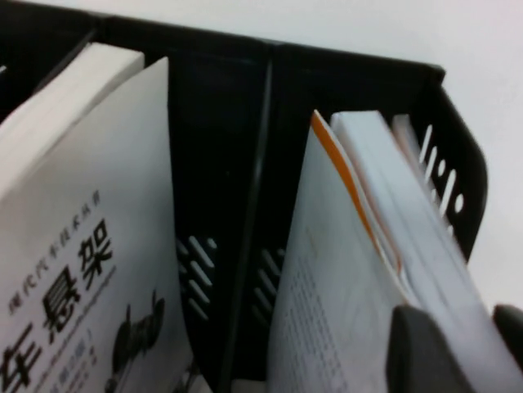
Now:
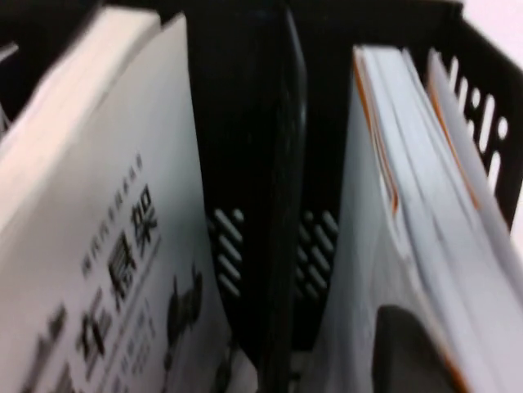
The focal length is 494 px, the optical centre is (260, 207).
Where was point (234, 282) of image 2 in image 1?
[202, 307]
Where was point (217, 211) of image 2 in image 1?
[191, 238]
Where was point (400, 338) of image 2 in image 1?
on the gripper
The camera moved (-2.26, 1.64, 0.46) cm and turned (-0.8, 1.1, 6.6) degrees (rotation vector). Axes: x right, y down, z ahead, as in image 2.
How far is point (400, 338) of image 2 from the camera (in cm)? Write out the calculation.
In image 1: it moves with the camera, so can't triangulate
Depth ≈ 9.7 cm
